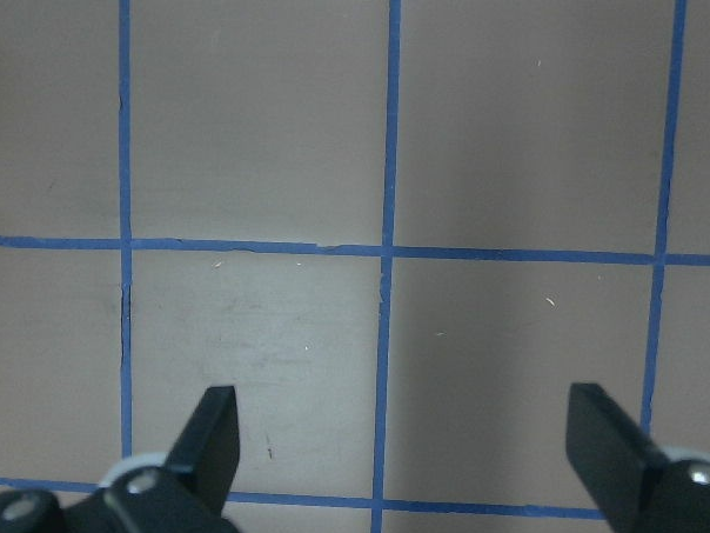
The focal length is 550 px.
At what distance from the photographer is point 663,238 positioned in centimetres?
48.0

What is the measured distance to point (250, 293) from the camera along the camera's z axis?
50.7cm

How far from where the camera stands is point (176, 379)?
1.706ft

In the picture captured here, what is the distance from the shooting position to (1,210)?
0.512 meters

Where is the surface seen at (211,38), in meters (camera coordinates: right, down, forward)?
(-0.127, -0.201, 0.485)

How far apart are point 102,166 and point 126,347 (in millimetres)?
169

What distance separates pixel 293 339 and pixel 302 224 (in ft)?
0.350

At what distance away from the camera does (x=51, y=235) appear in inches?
20.17

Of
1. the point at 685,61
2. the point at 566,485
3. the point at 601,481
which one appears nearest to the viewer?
the point at 601,481

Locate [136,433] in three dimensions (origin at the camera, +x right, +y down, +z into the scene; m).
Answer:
(-0.208, 0.159, 0.528)

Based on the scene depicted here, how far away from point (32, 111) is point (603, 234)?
0.526 meters

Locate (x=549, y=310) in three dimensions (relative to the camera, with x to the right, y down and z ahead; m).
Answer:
(0.175, 0.039, 0.493)

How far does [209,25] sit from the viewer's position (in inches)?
19.03

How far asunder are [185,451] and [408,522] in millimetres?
465

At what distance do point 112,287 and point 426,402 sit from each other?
0.310 meters

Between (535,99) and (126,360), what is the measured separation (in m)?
0.442

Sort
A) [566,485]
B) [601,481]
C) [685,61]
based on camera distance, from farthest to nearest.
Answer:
[566,485]
[685,61]
[601,481]

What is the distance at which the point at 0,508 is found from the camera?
92 mm

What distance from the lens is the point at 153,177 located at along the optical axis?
0.501m

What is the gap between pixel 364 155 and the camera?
0.488 m

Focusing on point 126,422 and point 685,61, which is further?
point 126,422

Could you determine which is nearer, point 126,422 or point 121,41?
point 121,41

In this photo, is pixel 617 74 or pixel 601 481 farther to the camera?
pixel 617 74
